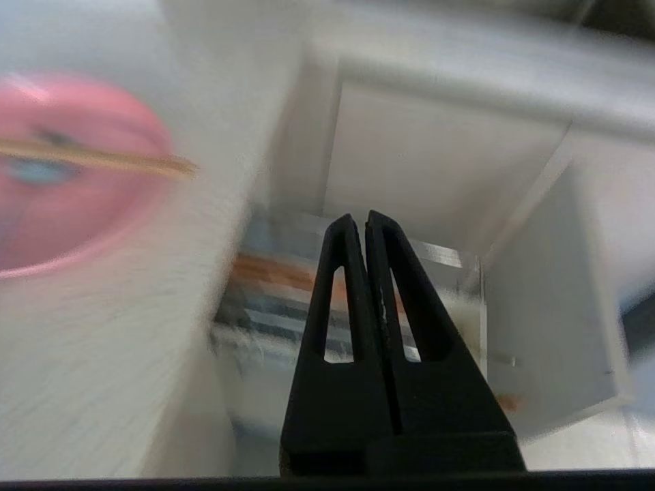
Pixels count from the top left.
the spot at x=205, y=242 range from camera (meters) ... 0.339
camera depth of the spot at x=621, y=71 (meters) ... 0.567
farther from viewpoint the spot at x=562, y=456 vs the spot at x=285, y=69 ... spot at x=562, y=456
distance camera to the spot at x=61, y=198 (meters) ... 0.339
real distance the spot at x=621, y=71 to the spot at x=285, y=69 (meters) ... 0.427
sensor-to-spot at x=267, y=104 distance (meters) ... 0.448
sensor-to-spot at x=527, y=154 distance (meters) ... 0.651
